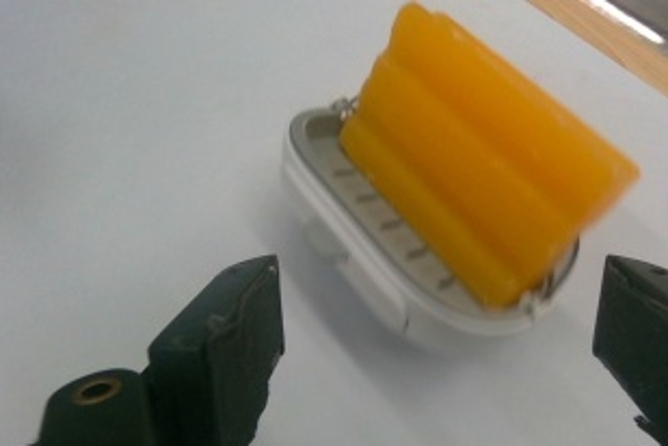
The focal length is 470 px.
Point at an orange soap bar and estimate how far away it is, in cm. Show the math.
Position in the image: (487, 165)
Edge pixels: (407, 218), (528, 83)
Apparent size = sqrt((528 - 407)^2 + (218 - 83)^2) = 181 px
Real size ≈ 6.6 cm
Depth = focal length * real size / apparent size = 470 * 6.6 / 181 = 17.1 cm
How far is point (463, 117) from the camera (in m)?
0.172
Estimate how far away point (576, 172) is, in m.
0.152
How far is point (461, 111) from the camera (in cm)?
17.2
